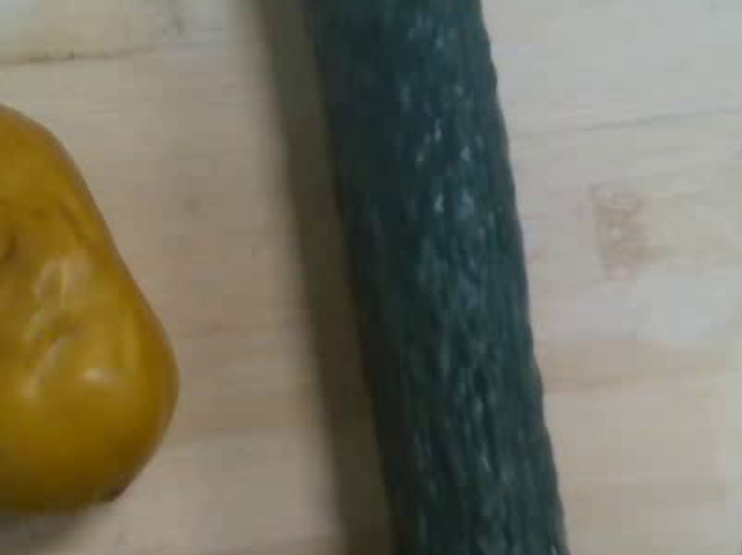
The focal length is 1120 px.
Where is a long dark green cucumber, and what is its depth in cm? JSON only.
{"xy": [402, 47], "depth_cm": 21.7}
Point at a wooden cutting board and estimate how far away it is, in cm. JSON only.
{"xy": [691, 93], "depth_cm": 26.5}
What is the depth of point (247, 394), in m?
0.239
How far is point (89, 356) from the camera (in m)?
0.184
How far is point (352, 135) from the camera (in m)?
0.222
